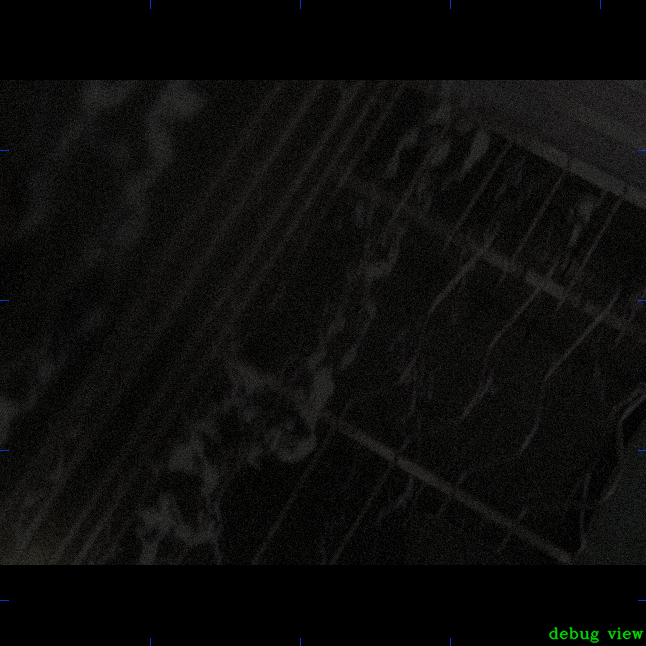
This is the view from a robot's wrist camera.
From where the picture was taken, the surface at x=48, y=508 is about 0.387m away.
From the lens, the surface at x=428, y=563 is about 0.135m away.
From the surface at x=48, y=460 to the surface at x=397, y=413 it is 0.177m.
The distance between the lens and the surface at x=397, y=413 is 0.408m.
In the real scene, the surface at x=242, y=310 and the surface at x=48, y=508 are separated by 0.142m, point to point.
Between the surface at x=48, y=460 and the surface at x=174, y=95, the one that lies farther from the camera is the surface at x=174, y=95.
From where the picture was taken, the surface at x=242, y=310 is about 0.421m away.
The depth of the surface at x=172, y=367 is 0.411m.
